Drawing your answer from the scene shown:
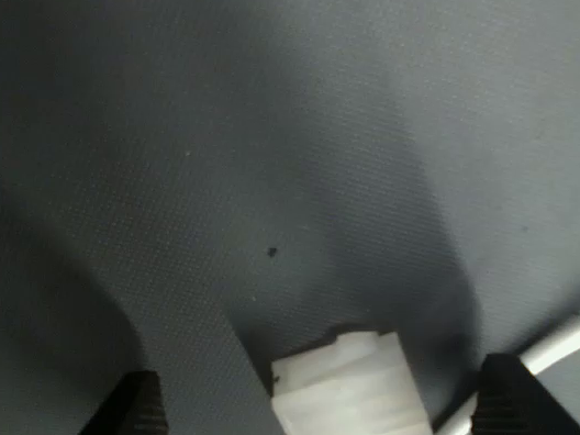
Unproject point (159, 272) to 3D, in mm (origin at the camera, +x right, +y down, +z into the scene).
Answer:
(-22, 10, 115)

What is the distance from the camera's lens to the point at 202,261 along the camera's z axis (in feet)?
0.38

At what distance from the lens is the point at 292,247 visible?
0.373ft

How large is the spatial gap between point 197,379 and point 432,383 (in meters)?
0.04

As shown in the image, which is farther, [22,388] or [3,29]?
[22,388]

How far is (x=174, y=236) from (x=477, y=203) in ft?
0.17

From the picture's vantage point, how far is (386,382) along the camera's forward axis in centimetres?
11.5

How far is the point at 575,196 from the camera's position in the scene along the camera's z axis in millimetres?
110

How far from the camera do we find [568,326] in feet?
0.40

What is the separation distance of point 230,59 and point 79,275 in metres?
0.05

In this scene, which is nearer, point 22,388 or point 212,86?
point 212,86

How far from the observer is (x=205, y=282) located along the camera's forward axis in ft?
0.38

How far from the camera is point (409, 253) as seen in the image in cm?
11.4

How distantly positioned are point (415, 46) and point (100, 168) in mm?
52

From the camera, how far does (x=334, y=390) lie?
0.12 m

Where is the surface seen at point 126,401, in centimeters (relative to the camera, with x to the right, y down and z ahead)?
(-2.6, 2.9, 10.7)

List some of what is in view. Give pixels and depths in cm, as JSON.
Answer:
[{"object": "white terminal", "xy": [354, 424], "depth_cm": 11.7}]
